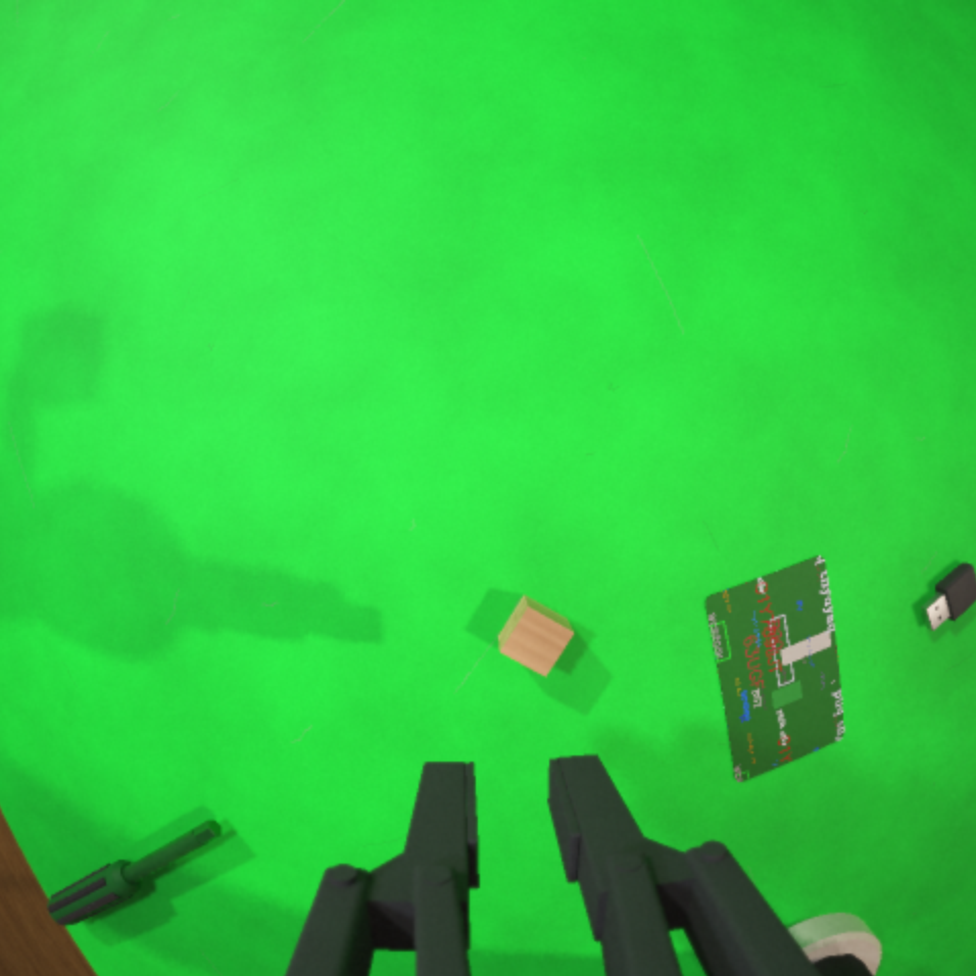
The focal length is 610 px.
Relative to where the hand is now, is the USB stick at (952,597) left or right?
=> My answer: right.
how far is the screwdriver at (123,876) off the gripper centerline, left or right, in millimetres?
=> 169 mm left or so.
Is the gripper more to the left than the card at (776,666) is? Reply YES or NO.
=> YES
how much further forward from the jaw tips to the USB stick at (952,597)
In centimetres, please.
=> About 7.3 cm.
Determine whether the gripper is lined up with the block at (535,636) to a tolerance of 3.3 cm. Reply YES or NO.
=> YES
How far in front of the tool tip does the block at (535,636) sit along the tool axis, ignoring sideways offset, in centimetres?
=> Roughly 7.0 cm.
